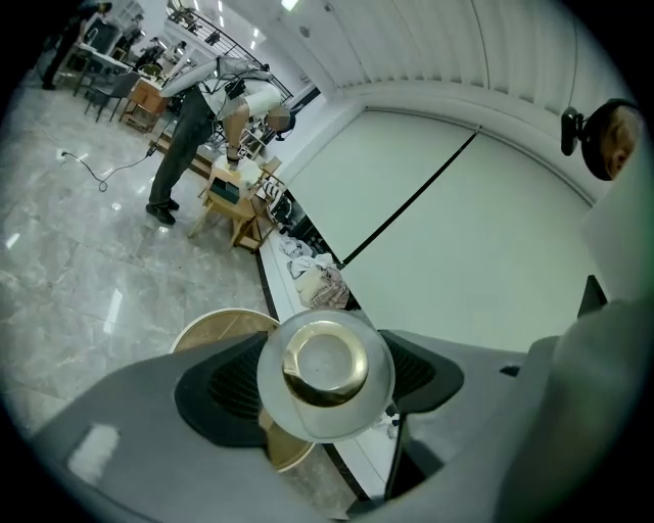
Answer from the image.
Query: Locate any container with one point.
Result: (325, 373)
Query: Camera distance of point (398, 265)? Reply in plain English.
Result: It's 102.5 centimetres away.
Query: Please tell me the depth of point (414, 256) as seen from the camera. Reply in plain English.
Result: That's 97.4 centimetres.
